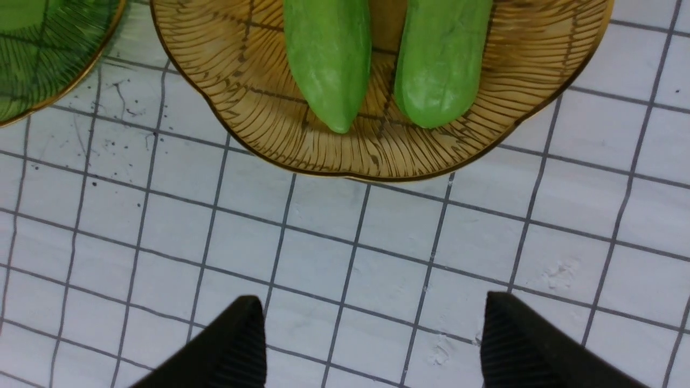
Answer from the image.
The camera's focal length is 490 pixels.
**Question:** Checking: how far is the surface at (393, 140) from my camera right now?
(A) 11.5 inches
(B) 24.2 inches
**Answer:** (A)

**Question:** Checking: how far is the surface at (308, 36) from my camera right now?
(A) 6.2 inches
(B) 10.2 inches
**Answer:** (B)

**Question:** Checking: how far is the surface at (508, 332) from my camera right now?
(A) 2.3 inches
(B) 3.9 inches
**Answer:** (B)

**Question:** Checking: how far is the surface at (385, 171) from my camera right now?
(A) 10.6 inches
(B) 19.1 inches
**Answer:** (A)

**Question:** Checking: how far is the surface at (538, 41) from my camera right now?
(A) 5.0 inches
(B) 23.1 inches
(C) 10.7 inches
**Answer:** (C)

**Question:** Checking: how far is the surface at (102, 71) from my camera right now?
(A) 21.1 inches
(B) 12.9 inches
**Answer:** (B)

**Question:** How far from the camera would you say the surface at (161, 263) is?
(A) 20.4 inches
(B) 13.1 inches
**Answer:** (B)

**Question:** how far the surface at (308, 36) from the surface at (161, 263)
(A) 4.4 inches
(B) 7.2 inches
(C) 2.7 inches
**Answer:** (B)

